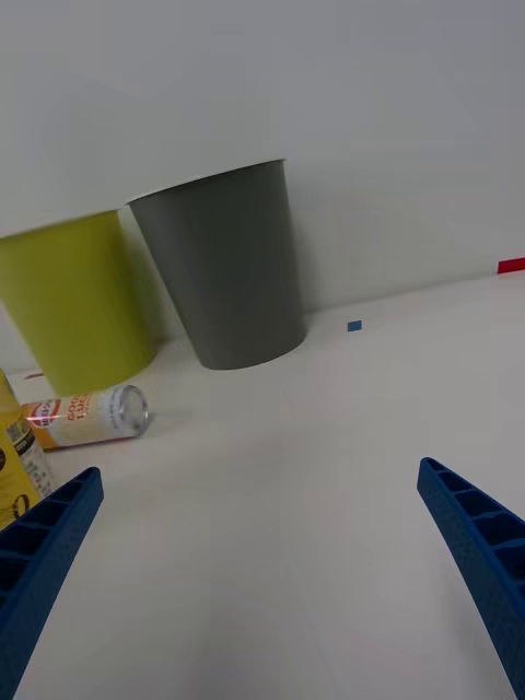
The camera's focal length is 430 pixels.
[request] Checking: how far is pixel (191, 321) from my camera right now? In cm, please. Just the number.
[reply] 54.5
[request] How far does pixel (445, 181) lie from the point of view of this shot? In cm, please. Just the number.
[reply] 59.3
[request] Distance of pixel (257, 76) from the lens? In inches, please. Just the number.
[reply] 22.2
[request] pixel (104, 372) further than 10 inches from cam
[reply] yep
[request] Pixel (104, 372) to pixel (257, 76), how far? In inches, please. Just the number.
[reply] 17.8
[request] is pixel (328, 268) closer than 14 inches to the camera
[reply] nope
